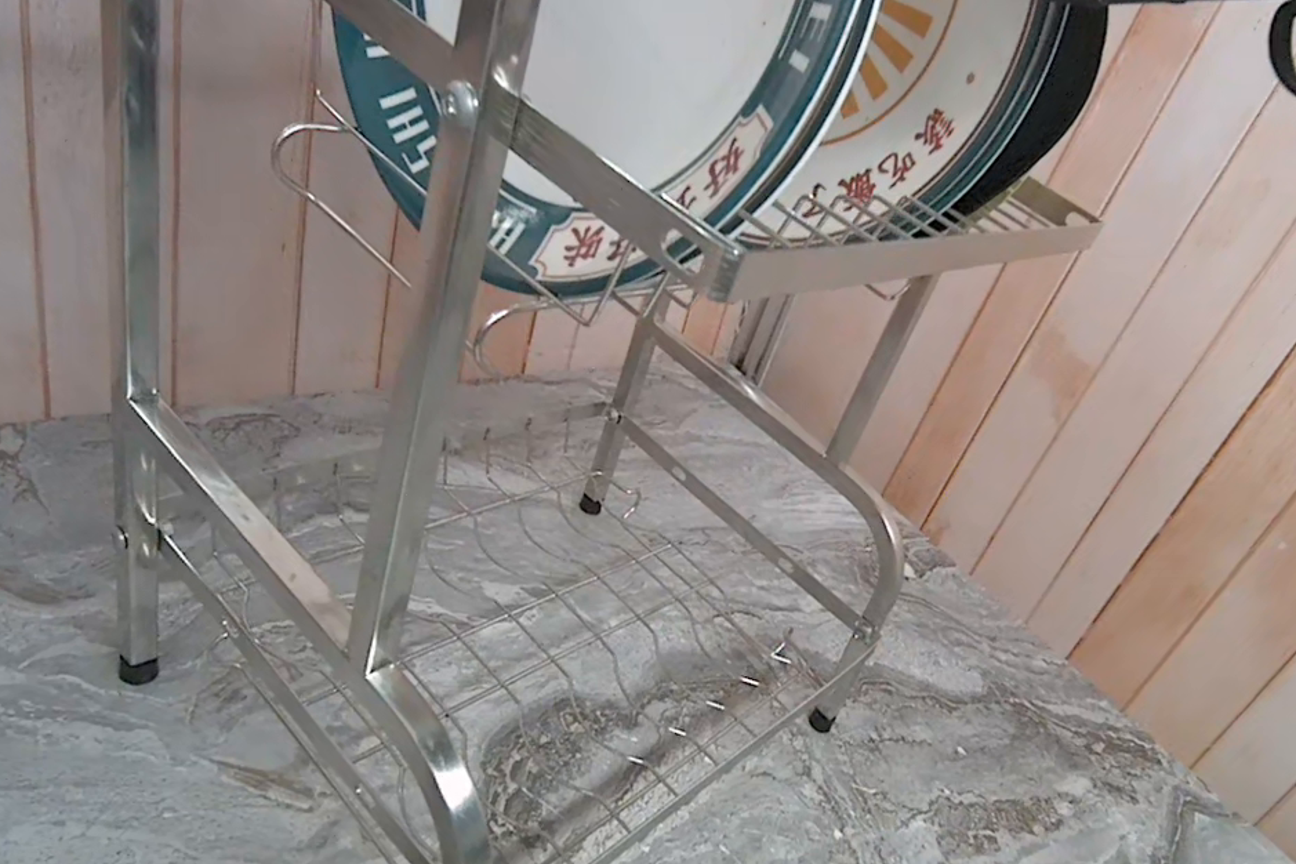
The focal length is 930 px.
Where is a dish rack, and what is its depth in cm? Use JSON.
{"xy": [525, 645], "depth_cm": 54.8}
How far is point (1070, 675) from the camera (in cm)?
75.8
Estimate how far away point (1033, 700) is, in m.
0.71
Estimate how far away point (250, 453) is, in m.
0.58
